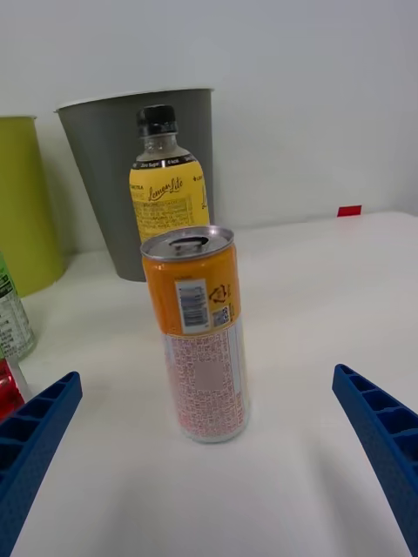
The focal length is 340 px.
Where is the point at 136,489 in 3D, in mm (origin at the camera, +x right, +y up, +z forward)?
(-43, -125, 201)

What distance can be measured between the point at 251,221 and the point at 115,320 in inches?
13.76

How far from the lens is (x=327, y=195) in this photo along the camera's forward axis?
62.7cm

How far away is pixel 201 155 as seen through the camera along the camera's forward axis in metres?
0.44

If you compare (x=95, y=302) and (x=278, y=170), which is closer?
(x=95, y=302)

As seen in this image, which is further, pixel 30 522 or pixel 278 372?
pixel 278 372

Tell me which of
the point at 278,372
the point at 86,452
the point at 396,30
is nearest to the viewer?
the point at 86,452

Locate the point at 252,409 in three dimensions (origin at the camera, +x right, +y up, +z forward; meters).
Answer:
(0.033, -0.094, 0.247)

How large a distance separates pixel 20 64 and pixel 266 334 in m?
0.52

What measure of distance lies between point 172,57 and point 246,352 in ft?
1.50

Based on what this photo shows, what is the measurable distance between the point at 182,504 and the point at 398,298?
0.963 ft

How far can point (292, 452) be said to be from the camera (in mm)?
211

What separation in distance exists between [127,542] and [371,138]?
650mm

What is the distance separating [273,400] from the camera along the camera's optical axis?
0.25 meters

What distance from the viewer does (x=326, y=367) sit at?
276 mm

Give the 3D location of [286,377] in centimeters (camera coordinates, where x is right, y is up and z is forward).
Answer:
(6.3, -7.8, 27.2)

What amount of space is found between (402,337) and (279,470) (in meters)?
0.17

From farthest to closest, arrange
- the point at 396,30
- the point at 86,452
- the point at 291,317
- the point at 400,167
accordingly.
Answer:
1. the point at 400,167
2. the point at 396,30
3. the point at 291,317
4. the point at 86,452

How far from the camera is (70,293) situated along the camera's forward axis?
469 mm

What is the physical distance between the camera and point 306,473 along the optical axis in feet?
0.65

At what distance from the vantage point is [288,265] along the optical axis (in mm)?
468

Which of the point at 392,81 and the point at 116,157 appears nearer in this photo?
the point at 116,157

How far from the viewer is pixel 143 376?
11.57 inches
